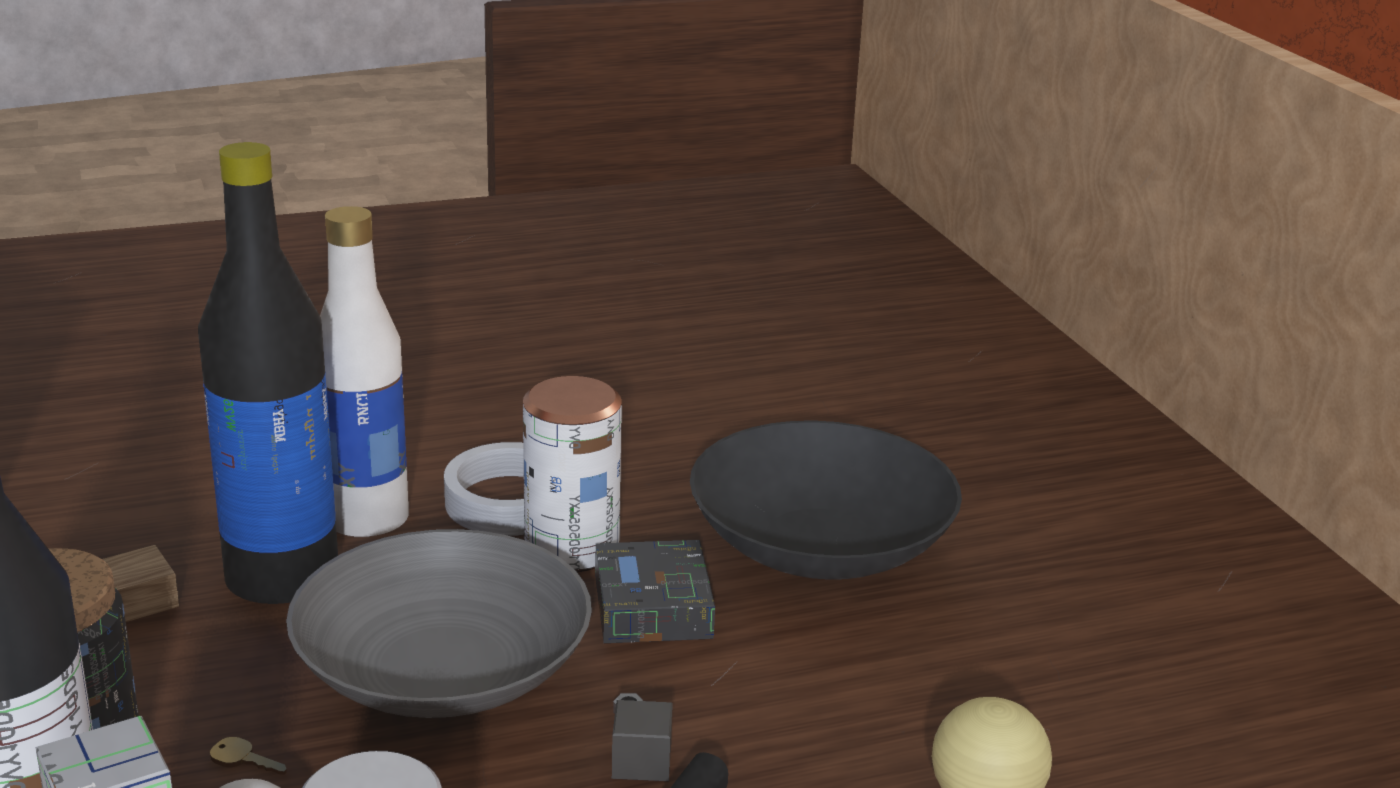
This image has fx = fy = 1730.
- Checking: how far is the bottle at (x=362, y=384) from my camera right now? Roughly is fine. Answer in a sentence.
- Measured from the camera, the bottle at (x=362, y=384) is 46 inches away.
- How far away from the viewer does the spot at (x=211, y=61) sit? Roughly is fine. Answer in a sentence.
- Looking through the camera, the spot at (x=211, y=61) is about 160 inches away.
- which is nearer, the can at (x=572, y=467) or the cube at (x=642, y=740)
Answer in a sentence.
- Of the can at (x=572, y=467) and the cube at (x=642, y=740), the camera is closer to the cube.
- In this picture, how far from the camera is the bowl at (x=439, y=621)? Roughly is fine. Answer in a sentence.
- The camera is separated from the bowl at (x=439, y=621) by 44 inches.
- What depth would a depth sensor at the camera report for the spot at (x=1187, y=771)? Roughly is fine. Answer in a sentence.
- The photo places the spot at (x=1187, y=771) at a depth of 40 inches.
- Compare the depth of the spot at (x=644, y=589) and the spot at (x=1178, y=83). Which is farther? Answer in a sentence.
- Of the spot at (x=644, y=589) and the spot at (x=1178, y=83), the camera is farther from the spot at (x=1178, y=83).
- Please give distance of the cube at (x=642, y=740) from the bottle at (x=362, y=384). Roughly is fine. Answer in a sentence.
- The cube at (x=642, y=740) and the bottle at (x=362, y=384) sit about 13 inches from each other.
